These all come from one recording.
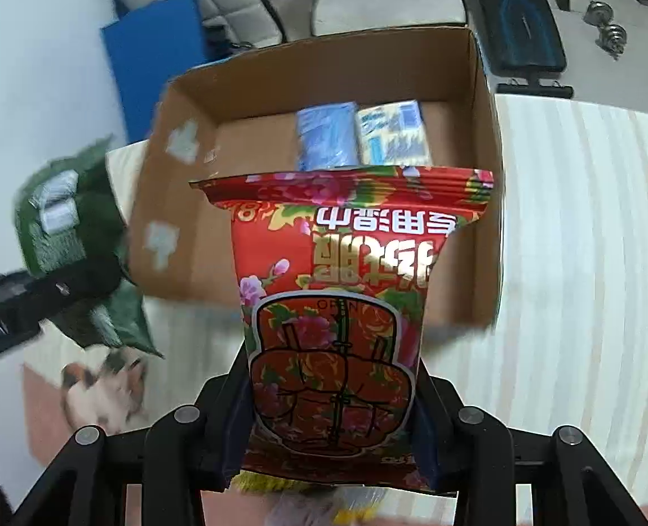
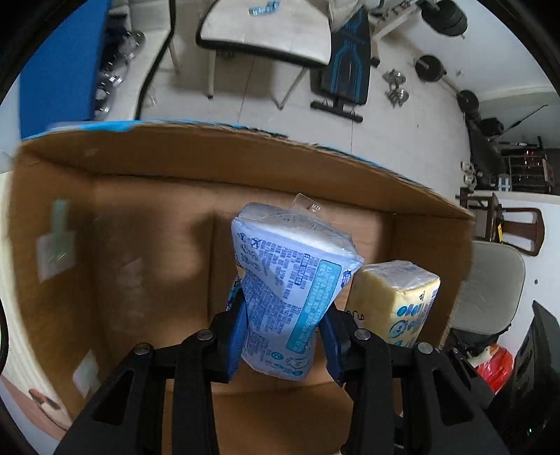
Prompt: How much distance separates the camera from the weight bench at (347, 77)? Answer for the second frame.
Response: 80.6 centimeters

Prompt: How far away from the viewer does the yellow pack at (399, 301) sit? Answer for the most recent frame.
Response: 10.6 centimeters

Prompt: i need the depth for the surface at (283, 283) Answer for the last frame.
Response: 9.4 centimeters

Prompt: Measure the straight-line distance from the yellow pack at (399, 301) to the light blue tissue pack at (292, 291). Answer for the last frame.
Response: 6.5 centimeters

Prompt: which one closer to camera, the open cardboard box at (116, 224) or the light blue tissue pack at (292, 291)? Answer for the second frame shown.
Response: the light blue tissue pack

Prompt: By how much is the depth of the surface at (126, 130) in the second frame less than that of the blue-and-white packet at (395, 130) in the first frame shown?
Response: 20.0 centimeters

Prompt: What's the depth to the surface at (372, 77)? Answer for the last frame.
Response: 97.7 centimeters

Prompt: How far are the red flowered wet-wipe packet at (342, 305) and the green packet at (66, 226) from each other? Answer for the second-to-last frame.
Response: 13.6 centimeters

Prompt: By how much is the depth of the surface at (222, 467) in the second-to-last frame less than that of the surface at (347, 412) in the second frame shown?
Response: 11.8 centimeters

